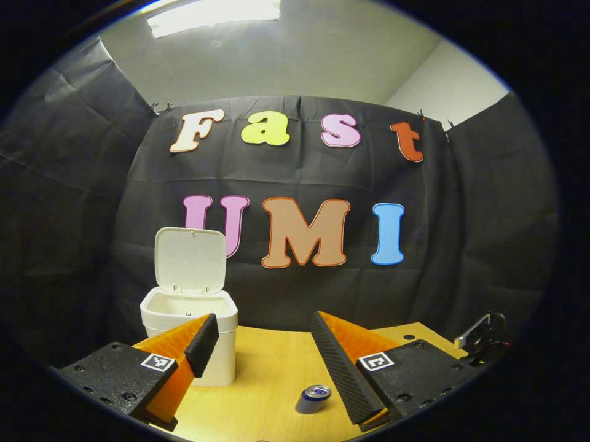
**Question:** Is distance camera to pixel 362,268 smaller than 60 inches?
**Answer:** Yes

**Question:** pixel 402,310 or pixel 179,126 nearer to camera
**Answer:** Pixel 402,310

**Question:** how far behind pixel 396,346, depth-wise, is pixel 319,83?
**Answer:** 58.4 inches

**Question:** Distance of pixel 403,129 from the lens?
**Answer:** 29.8 inches

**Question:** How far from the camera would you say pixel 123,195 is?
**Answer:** 28.0 inches

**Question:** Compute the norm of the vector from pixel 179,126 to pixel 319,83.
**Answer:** 62.8 inches

